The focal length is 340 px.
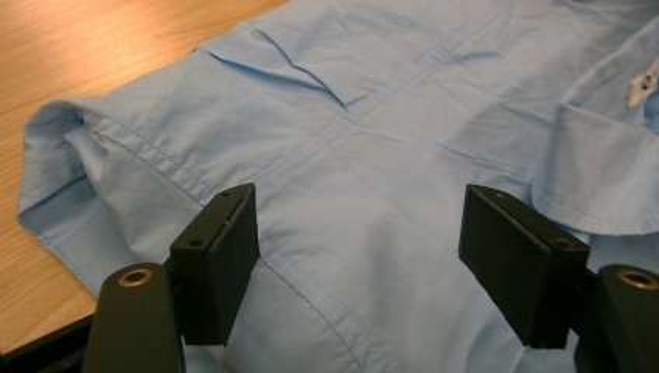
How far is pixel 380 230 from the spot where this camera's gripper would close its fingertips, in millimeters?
22

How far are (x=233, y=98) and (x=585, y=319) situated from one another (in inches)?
5.21

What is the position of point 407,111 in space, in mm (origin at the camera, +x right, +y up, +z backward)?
(39, 38, -168)

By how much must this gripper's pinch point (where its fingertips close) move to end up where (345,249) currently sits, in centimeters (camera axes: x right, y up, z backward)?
(-0.4, -1.5, -1.0)

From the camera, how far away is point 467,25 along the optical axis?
213 mm

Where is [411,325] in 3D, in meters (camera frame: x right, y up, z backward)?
(0.027, -0.046, -0.111)

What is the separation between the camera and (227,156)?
130 mm

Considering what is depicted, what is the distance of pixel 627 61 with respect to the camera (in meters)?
0.193

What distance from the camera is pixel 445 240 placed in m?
0.130

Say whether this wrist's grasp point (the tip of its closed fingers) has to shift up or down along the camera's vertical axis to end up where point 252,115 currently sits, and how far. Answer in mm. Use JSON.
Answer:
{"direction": "up", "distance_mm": 37}

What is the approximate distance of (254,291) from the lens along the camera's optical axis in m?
0.091

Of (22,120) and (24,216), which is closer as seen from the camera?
(24,216)

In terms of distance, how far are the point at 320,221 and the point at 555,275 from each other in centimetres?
8.0

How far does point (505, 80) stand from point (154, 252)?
0.190 metres

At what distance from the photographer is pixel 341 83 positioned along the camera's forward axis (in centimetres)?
16.6

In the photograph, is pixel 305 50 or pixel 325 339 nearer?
pixel 325 339

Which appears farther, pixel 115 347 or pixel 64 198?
pixel 64 198

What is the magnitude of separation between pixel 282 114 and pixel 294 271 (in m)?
0.078

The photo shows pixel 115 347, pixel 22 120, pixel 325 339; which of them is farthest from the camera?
pixel 22 120

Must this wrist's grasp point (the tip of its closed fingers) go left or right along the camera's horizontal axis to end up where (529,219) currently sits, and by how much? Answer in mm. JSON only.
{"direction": "right", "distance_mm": 36}

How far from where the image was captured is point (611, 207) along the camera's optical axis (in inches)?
4.86

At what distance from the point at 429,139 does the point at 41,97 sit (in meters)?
0.184

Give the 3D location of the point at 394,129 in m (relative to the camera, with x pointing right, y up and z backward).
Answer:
(0.031, 0.027, -0.161)

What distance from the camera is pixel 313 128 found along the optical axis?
15.5 cm

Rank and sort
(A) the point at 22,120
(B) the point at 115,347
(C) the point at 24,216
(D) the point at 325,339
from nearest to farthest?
(B) the point at 115,347, (D) the point at 325,339, (C) the point at 24,216, (A) the point at 22,120

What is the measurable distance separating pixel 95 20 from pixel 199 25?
0.190ft

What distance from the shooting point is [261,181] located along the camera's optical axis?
13.1 centimetres
